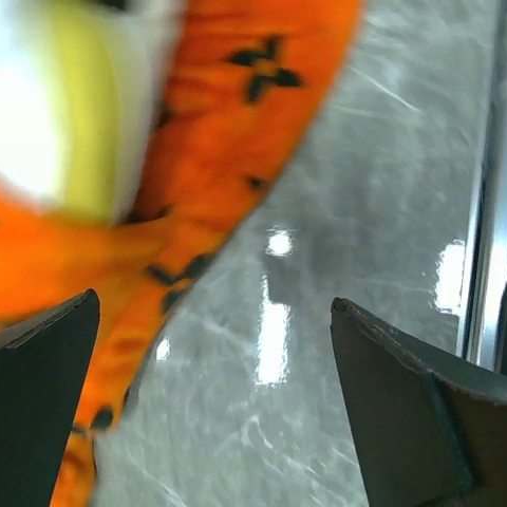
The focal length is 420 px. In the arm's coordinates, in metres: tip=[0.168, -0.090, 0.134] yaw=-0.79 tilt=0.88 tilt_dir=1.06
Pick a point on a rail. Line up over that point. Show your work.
Rail: at (496, 180)
Going straight down, the gripper lands at: (286, 274)
Offset right in the image: about 0.120 m
Offset up in the image: about 0.057 m
Image right, in the arm's axes = (cos(yaw), sin(yaw)) = (cos(-0.79), sin(-0.79)) = (0.704, -0.710)
Image up, in the arm's axes = (-sin(yaw), cos(yaw)) = (0.710, 0.704)
Move = offset right * image right + offset up * image up = 0.120 * (0.704, -0.710) + 0.057 * (0.710, 0.704) = (0.125, -0.045) m
New position = tip + move = (0.168, -0.090) + (0.125, -0.045) = (0.293, -0.135) m
Distance to move = sqrt(0.125^2 + (-0.045)^2) = 0.133 m
Already lined up (within 0.02 m)? 0.133 >= 0.02, so no
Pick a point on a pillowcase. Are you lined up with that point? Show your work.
Pillowcase: at (53, 264)
Going straight down, the gripper lands at: (286, 274)
Offset right in the image: about -0.112 m
Offset up in the image: about 0.009 m
Image right, in the arm's axes = (cos(yaw), sin(yaw)) = (cos(-0.79), sin(-0.79)) = (0.704, -0.710)
Image up, in the arm's axes = (-sin(yaw), cos(yaw)) = (0.710, 0.704)
Move = offset right * image right + offset up * image up = -0.112 * (0.704, -0.710) + 0.009 * (0.710, 0.704) = (-0.072, 0.086) m
New position = tip + move = (0.168, -0.090) + (-0.072, 0.086) = (0.096, -0.004) m
Distance to move = sqrt((-0.072)^2 + 0.086^2) = 0.112 m
Lined up (within 0.02 m)? 0.112 >= 0.02, so no
